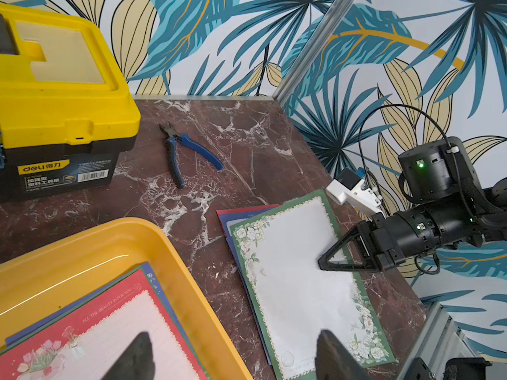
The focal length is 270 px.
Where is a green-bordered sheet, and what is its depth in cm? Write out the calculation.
Pixel: (299, 282)
Edges: (255, 313), (358, 274)
Size in pixels = √((358 - 255)² + (313 - 274)²) = 110 px
Real size ≈ 16.4 cm
Distance = focal length · real size / size in pixels = 270 · 16.4 / 110 = 40.3 cm
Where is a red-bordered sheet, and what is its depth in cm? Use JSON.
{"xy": [108, 337], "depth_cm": 33.0}
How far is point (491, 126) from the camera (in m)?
0.57
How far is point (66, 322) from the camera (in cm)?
31.9
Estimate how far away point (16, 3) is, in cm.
39.0
